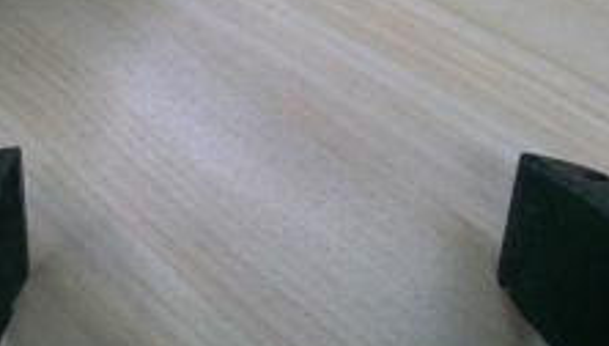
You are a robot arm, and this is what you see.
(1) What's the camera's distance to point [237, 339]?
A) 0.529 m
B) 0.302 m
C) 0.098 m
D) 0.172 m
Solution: C
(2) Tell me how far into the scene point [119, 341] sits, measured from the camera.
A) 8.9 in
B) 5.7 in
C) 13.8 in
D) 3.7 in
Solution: D
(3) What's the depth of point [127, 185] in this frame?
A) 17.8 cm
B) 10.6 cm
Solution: B
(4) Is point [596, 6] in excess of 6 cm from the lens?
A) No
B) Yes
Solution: B
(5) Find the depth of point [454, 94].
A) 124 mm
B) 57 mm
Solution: A
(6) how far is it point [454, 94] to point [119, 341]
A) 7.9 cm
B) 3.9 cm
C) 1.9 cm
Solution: A
